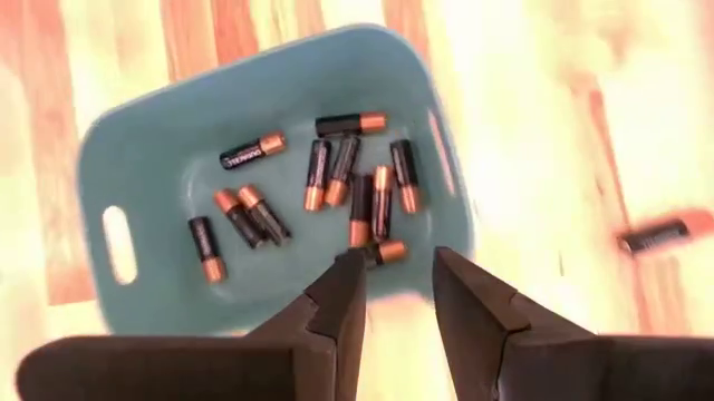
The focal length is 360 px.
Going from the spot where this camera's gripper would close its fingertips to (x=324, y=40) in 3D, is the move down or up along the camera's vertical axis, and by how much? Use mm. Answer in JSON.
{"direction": "up", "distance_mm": 104}

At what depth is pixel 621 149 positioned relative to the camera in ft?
0.765

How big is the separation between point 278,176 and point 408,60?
0.128 metres

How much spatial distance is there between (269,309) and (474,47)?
0.758 ft

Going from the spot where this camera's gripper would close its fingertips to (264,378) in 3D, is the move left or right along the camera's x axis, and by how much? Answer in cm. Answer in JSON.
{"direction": "left", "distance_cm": 2.0}

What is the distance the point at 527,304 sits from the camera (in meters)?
0.071

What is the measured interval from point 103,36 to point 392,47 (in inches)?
10.54

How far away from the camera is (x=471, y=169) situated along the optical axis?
0.812 ft

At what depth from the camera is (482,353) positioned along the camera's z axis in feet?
0.232

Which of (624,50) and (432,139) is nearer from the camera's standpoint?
(432,139)

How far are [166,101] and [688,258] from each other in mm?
328

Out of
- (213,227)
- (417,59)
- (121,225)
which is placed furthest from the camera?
(213,227)

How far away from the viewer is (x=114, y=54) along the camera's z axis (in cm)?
29.9

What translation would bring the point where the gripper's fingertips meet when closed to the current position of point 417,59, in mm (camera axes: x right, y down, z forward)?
(16, -91, 68)

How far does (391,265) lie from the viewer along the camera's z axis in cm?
24.7

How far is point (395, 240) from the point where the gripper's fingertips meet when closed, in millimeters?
133

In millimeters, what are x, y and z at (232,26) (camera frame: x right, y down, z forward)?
(-103, -142, 283)

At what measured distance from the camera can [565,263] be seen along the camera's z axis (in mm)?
235

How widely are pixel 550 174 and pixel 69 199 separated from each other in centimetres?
37.2

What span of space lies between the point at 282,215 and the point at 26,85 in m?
0.264

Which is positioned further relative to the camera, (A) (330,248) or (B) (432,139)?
(A) (330,248)

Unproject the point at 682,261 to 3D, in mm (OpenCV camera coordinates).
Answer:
(198, 34, 224)

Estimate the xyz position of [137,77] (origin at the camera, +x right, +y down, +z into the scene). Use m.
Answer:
(-0.185, -0.106, 0.294)

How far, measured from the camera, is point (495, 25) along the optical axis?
251 millimetres

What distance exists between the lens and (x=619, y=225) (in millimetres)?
231

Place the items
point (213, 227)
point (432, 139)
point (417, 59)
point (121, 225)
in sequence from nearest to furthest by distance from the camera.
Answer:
point (417, 59) → point (432, 139) → point (121, 225) → point (213, 227)

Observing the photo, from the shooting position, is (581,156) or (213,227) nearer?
(581,156)
